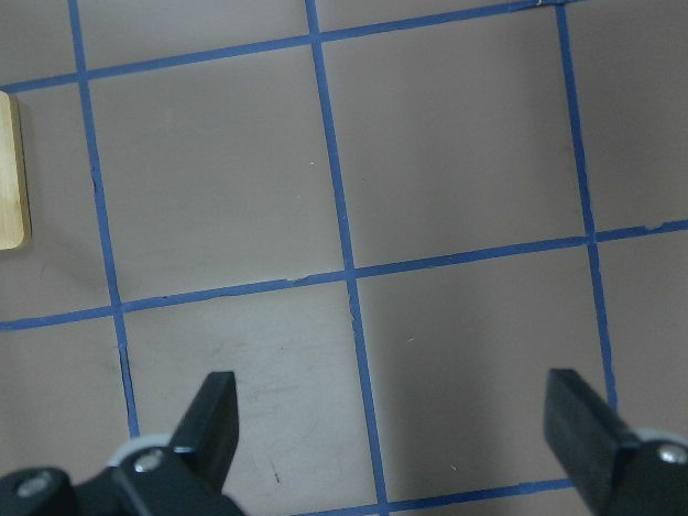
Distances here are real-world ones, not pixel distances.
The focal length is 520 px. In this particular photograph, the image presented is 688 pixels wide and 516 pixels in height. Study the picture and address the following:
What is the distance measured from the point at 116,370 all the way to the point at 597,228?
1.642ft

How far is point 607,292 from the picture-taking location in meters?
0.50

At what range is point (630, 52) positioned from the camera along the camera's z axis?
0.50 m

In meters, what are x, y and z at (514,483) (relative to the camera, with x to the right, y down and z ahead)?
(0.169, 0.224, 0.507)

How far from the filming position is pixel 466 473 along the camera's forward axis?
509 mm

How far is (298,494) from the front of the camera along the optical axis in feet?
1.70

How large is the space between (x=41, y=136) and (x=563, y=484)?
62.9cm

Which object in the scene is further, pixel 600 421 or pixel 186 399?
pixel 186 399

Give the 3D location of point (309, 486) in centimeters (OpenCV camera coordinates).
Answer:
(-3.4, 23.0, 51.7)

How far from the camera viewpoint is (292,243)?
515 mm

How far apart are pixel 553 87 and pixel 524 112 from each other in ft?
0.12

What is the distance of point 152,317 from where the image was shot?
20.58 inches

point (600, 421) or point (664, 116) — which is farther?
point (664, 116)

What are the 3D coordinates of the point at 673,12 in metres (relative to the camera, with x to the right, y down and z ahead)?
(0.321, -0.240, 0.493)

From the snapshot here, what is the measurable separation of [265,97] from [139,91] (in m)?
0.13

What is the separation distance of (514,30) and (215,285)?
389mm

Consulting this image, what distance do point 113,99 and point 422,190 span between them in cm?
32.3

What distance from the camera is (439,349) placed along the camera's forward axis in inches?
20.05

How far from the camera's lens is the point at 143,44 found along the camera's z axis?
519 mm

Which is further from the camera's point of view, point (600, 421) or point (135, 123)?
point (135, 123)

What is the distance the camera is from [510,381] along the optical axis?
50.6cm
